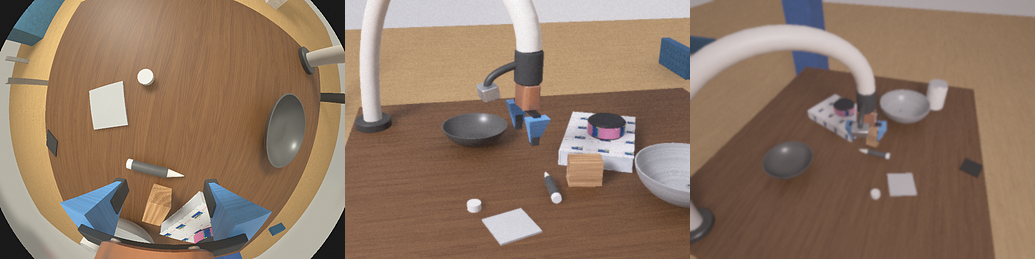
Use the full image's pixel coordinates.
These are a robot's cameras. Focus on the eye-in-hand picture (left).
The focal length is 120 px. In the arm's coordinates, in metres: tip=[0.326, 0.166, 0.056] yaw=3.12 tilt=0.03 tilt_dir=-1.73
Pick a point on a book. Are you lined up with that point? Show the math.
Book: pixel (187, 220)
Where the gripper would land: (169, 145)
Error right in the image ≈ 0.033 m
Error up in the image ≈ -0.160 m
Image right, in the arm's axes = (cos(yaw), sin(yaw)) = (cos(3.12), sin(3.12)) = (-1.000, 0.022)
Image up, in the arm's axes = (-sin(yaw), cos(yaw)) = (-0.022, -1.000)
Move = error right × image right + error up × image up = 0.033 × (-1.000, 0.022) + (-0.160) × (-0.022, -1.000) = (-0.029, 0.161) m
Target = tip + move = (0.326, 0.166) + (-0.029, 0.161) = (0.297, 0.327) m
Length of the move = √((-0.029)² + 0.161²) = 0.164 m
Lined up (within 0.02 m)? 0.164 ≥ 0.02, so no
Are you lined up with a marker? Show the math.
Marker: pixel (151, 169)
Where the gripper would land: (169, 145)
Error right in the image ≈ -0.032 m
Error up in the image ≈ -0.037 m
Image right, in the arm's axes = (cos(yaw), sin(yaw)) = (cos(3.12), sin(3.12)) = (-1.000, 0.022)
Image up, in the arm's axes = (-sin(yaw), cos(yaw)) = (-0.022, -1.000)
Move = error right × image right + error up × image up = -0.032 × (-1.000, 0.022) + (-0.037) × (-0.022, -1.000) = (0.033, 0.036) m
Target = tip + move = (0.326, 0.166) + (0.033, 0.036) = (0.359, 0.202) m
Length of the move = √(0.033² + 0.036²) = 0.049 m
Lined up (within 0.02 m)? 0.049 ≥ 0.02, so no
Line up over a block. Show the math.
Block: pixel (158, 205)
Where the gripper would land: (169, 145)
Error right in the image ≈ -0.019 m
Error up in the image ≈ -0.084 m
Image right, in the arm's axes = (cos(yaw), sin(yaw)) = (cos(3.12), sin(3.12)) = (-1.000, 0.022)
Image up, in the arm's axes = (-sin(yaw), cos(yaw)) = (-0.022, -1.000)
Move = error right × image right + error up × image up = -0.019 × (-1.000, 0.022) + (-0.084) × (-0.022, -1.000) = (0.021, 0.084) m
Target = tip + move = (0.326, 0.166) + (0.021, 0.084) = (0.347, 0.250) m
Length of the move = √(0.021² + 0.084²) = 0.087 m
Lined up before moving (within 0.02 m)? 0.087 ≥ 0.02, so no
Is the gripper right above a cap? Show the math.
Cap: pixel (145, 77)
Where the gripper would land: (169, 145)
Error right in the image ≈ -0.034 m
Error up in the image ≈ 0.113 m
Image right, in the arm's axes = (cos(yaw), sin(yaw)) = (cos(3.12), sin(3.12)) = (-1.000, 0.022)
Image up, in the arm's axes = (-sin(yaw), cos(yaw)) = (-0.022, -1.000)
Move = error right × image right + error up × image up = -0.034 × (-1.000, 0.022) + 0.113 × (-0.022, -1.000) = (0.032, -0.114) m
Target = tip + move = (0.326, 0.166) + (0.032, -0.114) = (0.358, 0.052) m
Length of the move = √(0.032² + (-0.114)²) = 0.118 m
Lined up (within 0.02 m)? 0.118 ≥ 0.02, so no
